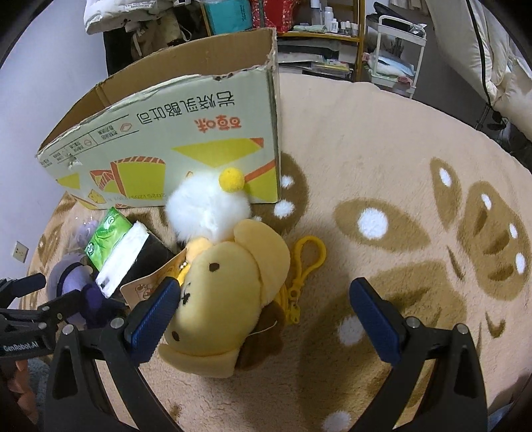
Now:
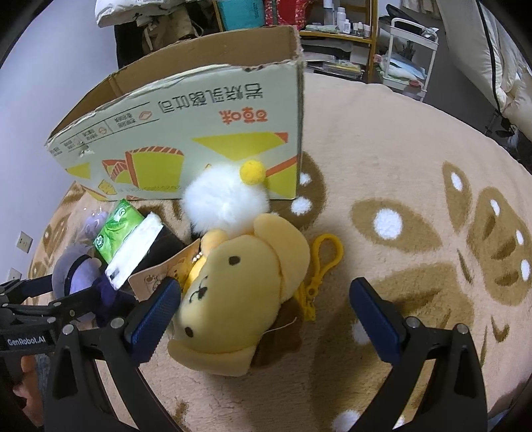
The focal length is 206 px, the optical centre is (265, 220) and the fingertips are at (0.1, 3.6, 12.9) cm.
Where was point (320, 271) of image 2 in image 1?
[302, 274]
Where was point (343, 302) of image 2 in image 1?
[327, 304]
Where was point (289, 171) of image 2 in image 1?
[268, 176]
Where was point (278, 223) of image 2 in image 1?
[257, 229]
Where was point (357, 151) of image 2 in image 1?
[341, 151]
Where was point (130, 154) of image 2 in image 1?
[115, 164]
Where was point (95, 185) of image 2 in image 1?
[85, 195]
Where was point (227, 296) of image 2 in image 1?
[210, 302]
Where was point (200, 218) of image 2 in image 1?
[183, 227]
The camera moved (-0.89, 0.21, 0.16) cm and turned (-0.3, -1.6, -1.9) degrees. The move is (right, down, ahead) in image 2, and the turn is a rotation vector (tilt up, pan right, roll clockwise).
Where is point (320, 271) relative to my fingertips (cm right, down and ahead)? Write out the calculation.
Same point in image 1: (302, 274)
Lens distortion: too large to triangulate
Estimated depth ≈ 13.3 cm
Right of the camera ≈ 3.8 cm
Down from the camera ≈ 3.5 cm
From the fingertips = (right, down, depth) − fingertips = (3.8, 3.5, 13.3) − (0.1, 3.6, 12.9) = (3.7, -0.1, 0.4) cm
Between the fingers? maybe
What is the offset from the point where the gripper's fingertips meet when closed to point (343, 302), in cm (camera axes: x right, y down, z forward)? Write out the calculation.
Same point in image 1: (327, 304)
Lens distortion: too large to triangulate
Estimated depth ≈ 12.5 cm
Right of the camera ≈ 5.3 cm
Down from the camera ≈ 5.6 cm
From the fingertips = (right, down, depth) − fingertips = (5.3, 5.6, 12.5) − (0.1, 3.6, 12.9) = (5.2, 2.0, -0.4) cm
Between the fingers? no
